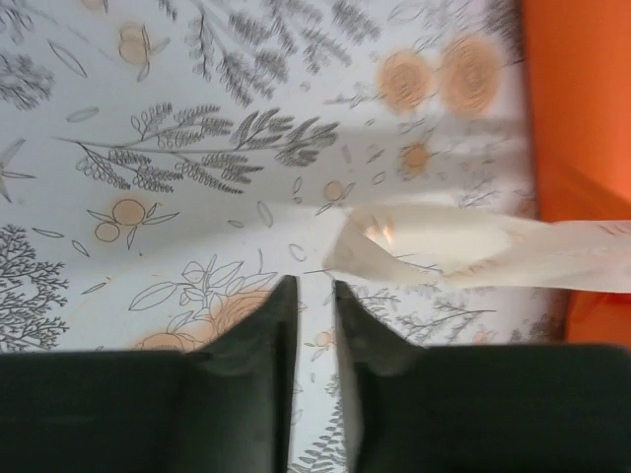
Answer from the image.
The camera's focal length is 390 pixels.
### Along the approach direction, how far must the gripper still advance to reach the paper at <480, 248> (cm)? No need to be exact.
About 5 cm.

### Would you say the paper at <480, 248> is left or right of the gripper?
Right.

